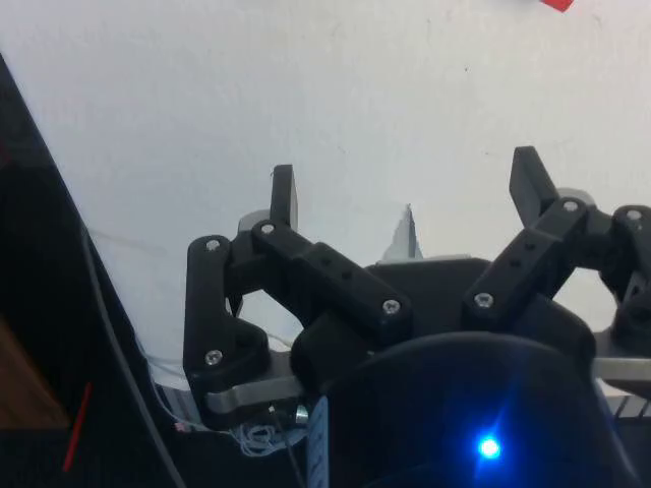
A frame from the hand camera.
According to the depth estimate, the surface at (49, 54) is 57 centimeters from the camera.
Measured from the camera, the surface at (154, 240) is 74 centimeters away.
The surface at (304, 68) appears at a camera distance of 58 centimeters.
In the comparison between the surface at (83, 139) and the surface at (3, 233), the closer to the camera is the surface at (83, 139).
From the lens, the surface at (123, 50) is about 57 centimeters away.
